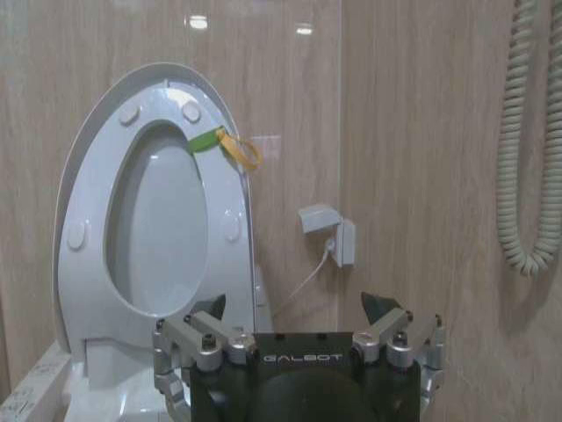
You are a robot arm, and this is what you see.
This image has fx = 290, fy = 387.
1. Can you tell how far the lid at 163,229 is from the camera (cm)? Reply in plain English.
About 62.5 cm from the camera.
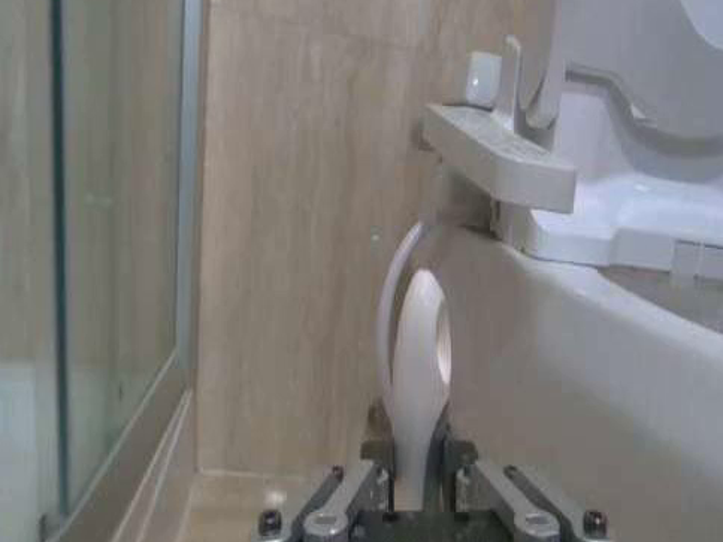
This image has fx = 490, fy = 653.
2. Can you tell how far pixel 672,484 is from the camera (cm)? Reply in plain English.
About 31.1 cm from the camera.
